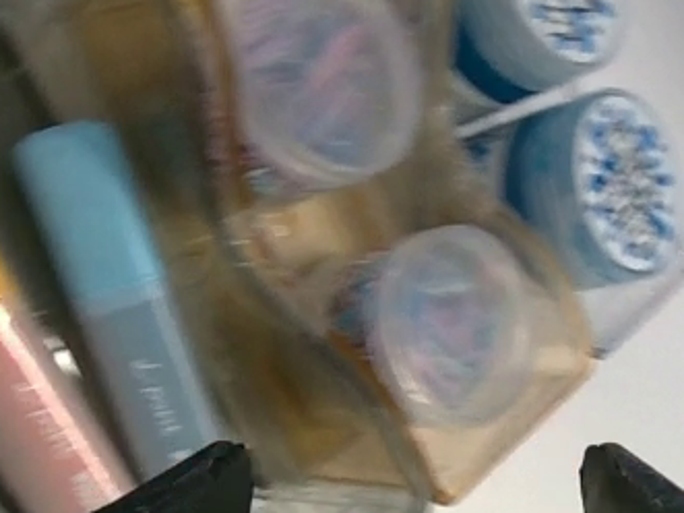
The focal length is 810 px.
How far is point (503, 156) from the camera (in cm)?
25.2
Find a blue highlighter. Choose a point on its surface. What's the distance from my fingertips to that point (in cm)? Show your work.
Where the fingertips would meet: pixel (414, 458), depth ≈ 14.9 cm
Blue highlighter: pixel (75, 170), depth ≈ 18.7 cm
Ahead = object depth - fingertip depth = 18.7 - 14.9 = 3.8 cm
Right of the fingertips ≈ -8.0 cm
Down from the fingertips ≈ -6.2 cm
Total distance = √(ahead² + right² + down²) = √(3.8² + (-8.0)² + (-6.2)²) = 10.8 cm
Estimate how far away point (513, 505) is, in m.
0.31
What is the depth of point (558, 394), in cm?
24.0
